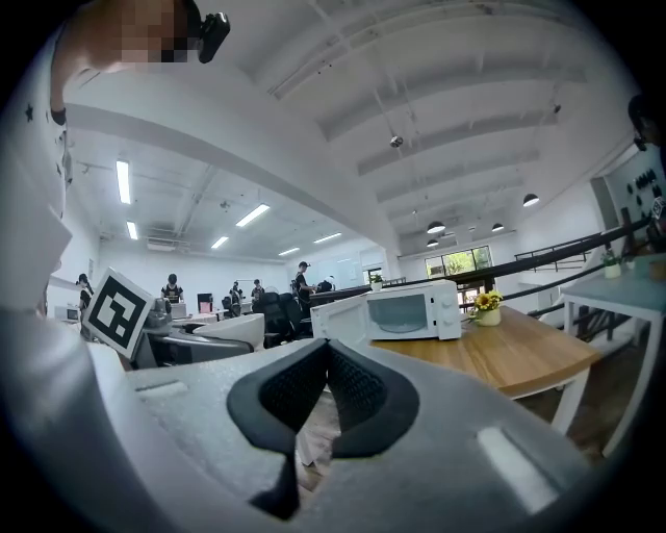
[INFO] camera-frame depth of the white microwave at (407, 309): 900 millimetres
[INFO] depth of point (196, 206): 3091 millimetres
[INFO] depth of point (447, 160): 2935 millimetres
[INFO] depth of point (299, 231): 5406 millimetres
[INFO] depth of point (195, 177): 2270 millimetres
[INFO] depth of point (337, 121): 2102 millimetres
